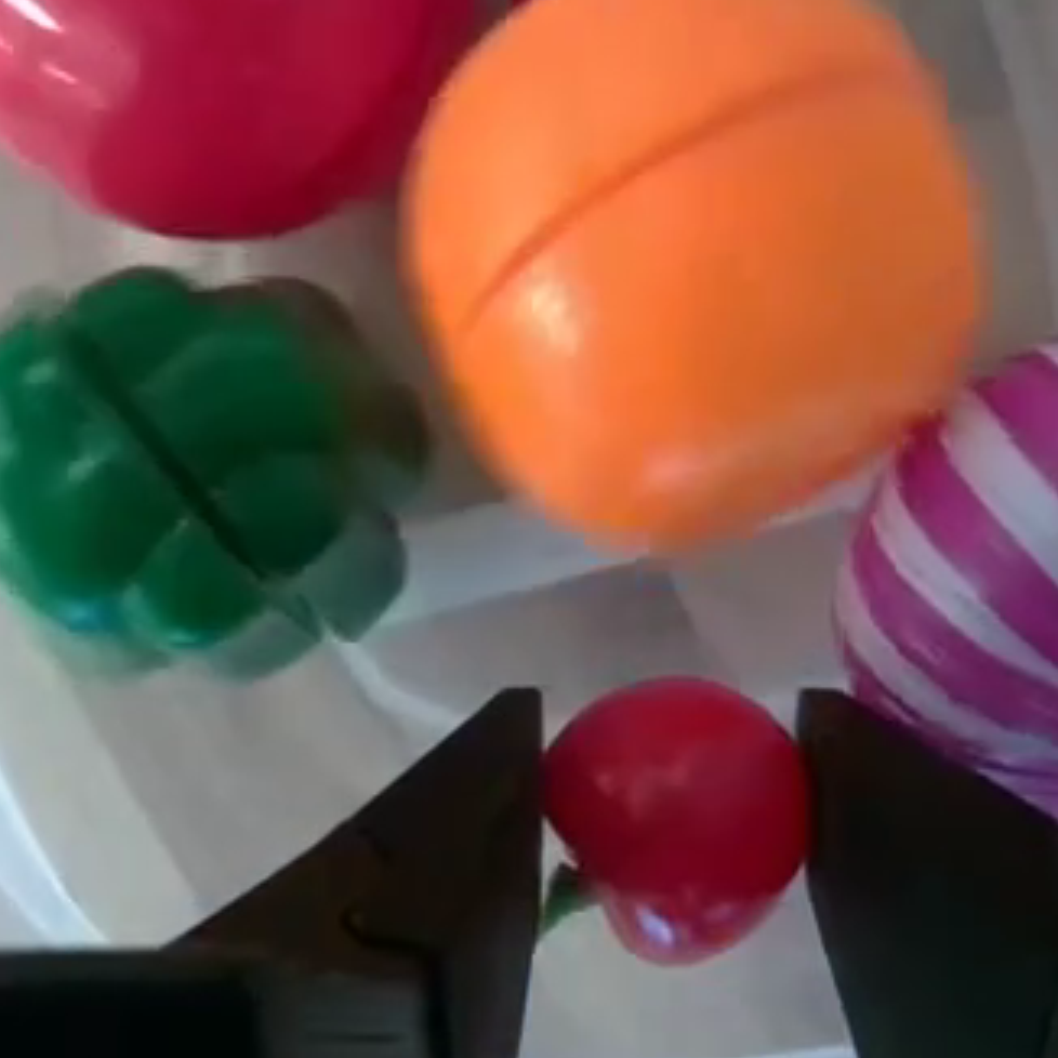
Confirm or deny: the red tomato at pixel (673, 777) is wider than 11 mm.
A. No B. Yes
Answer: B
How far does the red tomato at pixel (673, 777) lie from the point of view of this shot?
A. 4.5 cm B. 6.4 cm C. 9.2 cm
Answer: C
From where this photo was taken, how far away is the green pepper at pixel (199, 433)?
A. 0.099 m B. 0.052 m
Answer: A
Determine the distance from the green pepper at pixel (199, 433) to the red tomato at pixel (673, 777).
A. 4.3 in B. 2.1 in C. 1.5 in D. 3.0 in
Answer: B
